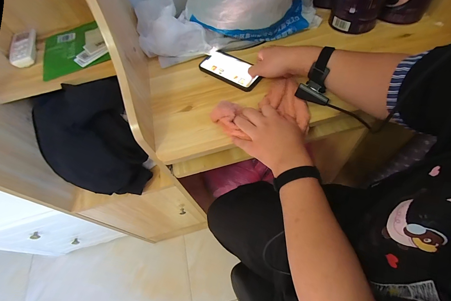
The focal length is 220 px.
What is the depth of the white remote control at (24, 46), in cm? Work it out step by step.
Edge pixels: (22, 32), (22, 68)
True span parallel to the image plane ≈ 9.0 cm
Apparent span = 68 - 32 = 36 px
Depth = focal length · true span / apparent span = 220 · 9.0 / 36 = 55.0 cm
